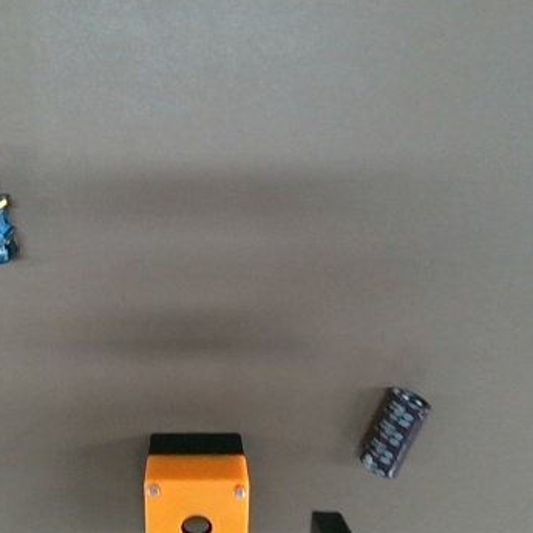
Relative to my fingers, the small dark cylinder is on my right.
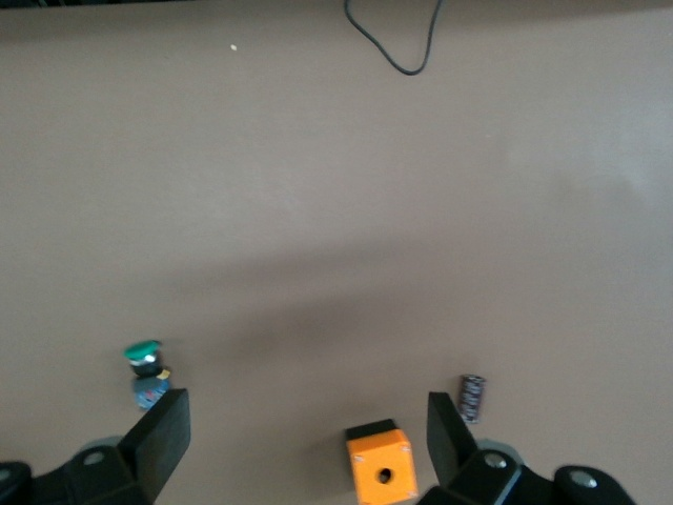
Relative to my fingers, the green-capped button near x=148, y=368 is on my left.
